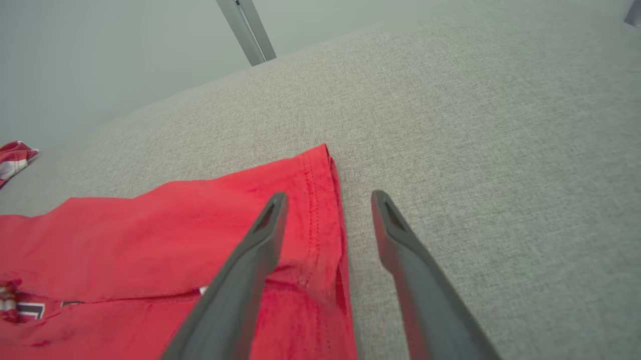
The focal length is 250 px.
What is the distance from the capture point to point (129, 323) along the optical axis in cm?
14.5

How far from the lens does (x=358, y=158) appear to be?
17.8cm

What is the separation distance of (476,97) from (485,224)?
106mm

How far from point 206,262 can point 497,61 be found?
10.70 inches

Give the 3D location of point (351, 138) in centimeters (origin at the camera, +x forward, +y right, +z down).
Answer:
(19.1, 2.5, -3.2)

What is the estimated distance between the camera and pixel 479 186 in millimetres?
143

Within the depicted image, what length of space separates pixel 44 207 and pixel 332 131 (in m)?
0.346

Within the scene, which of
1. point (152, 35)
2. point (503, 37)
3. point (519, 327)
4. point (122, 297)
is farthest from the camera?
point (152, 35)

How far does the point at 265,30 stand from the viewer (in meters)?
0.572

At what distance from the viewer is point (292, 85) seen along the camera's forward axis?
26.4cm

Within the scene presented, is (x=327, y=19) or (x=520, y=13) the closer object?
(x=520, y=13)

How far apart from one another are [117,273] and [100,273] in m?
0.016

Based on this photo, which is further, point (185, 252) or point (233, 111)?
point (233, 111)

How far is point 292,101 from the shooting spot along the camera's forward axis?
0.800 feet

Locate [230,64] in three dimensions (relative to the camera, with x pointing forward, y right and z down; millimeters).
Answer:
(606, -223, -284)

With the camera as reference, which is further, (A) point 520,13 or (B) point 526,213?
(A) point 520,13

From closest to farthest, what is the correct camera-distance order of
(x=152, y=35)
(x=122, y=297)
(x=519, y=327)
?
(x=519, y=327) < (x=122, y=297) < (x=152, y=35)

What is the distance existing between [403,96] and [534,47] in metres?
0.125

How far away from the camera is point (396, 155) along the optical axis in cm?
17.0

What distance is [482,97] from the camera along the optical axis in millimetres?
183

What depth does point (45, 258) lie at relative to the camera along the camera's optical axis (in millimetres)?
184

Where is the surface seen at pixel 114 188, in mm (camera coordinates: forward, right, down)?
(245, -210, 9)

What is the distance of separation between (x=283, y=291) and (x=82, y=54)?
0.768 meters
